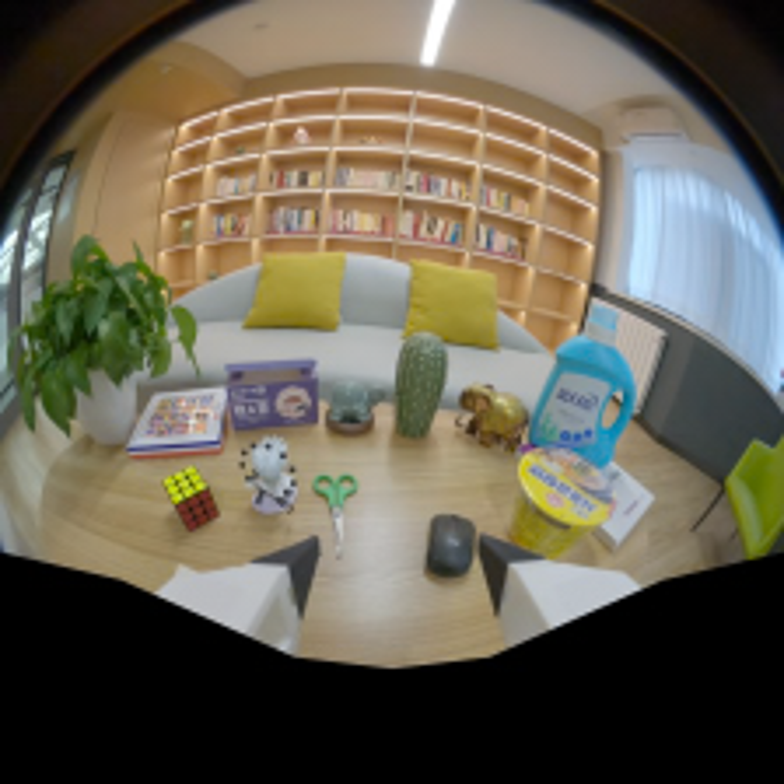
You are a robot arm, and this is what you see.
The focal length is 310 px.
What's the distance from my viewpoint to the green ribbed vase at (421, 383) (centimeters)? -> Its depth is about 50.2 centimeters.
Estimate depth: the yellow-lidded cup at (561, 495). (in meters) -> 0.316 meters, roughly.
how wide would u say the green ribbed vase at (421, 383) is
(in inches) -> It's about 3.0 inches across.
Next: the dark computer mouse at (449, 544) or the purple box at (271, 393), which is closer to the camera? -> The dark computer mouse is closest.
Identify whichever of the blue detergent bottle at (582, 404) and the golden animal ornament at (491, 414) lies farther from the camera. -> The golden animal ornament is the more distant one.
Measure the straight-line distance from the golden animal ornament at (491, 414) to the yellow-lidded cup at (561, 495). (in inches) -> Estimated: 9.3 inches.
